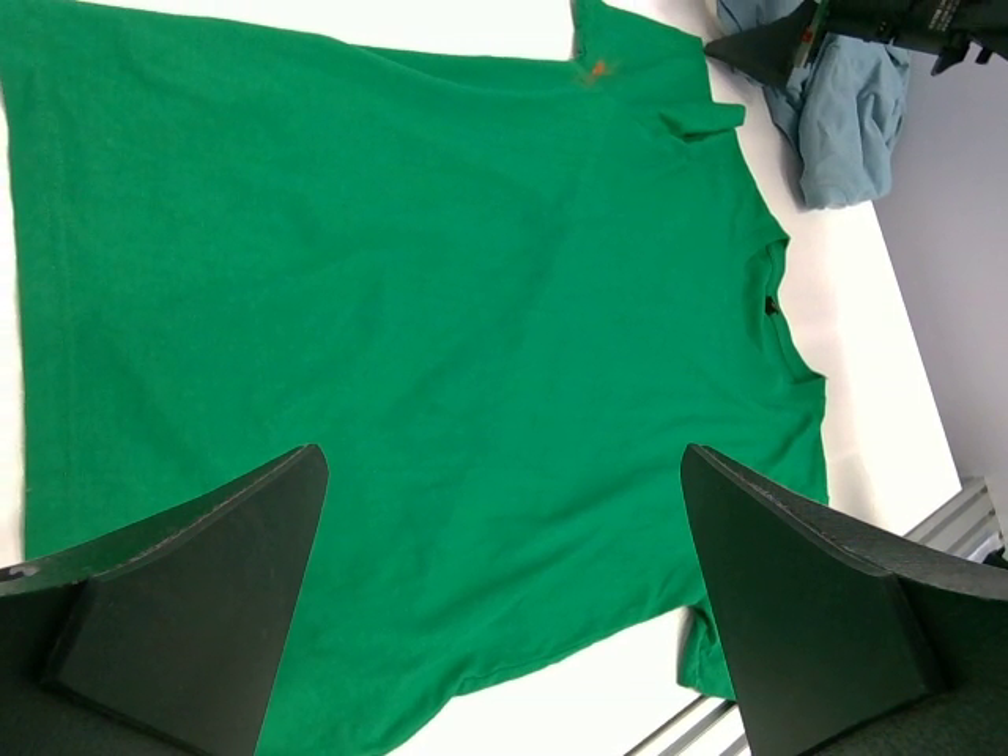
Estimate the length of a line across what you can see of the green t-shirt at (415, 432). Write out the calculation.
Physical size ≈ 40.6 cm
Edges: (408, 53), (421, 725)
Size in pixels = √((421 - 408)² + (725 - 53)²) = 672 px
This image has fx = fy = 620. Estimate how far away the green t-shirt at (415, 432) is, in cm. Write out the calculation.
Distance from the camera = focal length · physical size / size in pixels = 620 · 40.6 / 672 = 37.5 cm
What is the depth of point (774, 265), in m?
0.59
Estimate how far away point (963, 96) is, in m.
0.71
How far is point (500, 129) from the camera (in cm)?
43.0
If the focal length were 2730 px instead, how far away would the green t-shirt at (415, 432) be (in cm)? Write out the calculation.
Distance from the camera = focal length · physical size / size in pixels = 2730 · 40.6 / 672 = 164.9 cm
